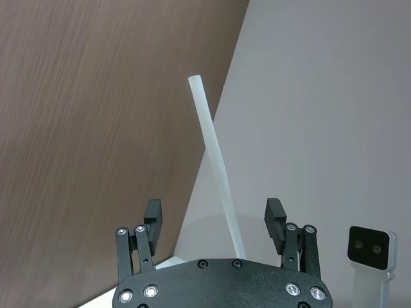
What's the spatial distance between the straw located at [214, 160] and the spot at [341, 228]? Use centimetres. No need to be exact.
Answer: 72
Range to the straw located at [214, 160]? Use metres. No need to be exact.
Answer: 0.17
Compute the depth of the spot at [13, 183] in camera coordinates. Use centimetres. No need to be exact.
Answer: 34
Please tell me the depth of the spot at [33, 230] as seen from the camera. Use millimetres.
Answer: 383
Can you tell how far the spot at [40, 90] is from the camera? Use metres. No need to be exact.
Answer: 0.34
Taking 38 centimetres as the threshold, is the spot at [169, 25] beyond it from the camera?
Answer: Yes
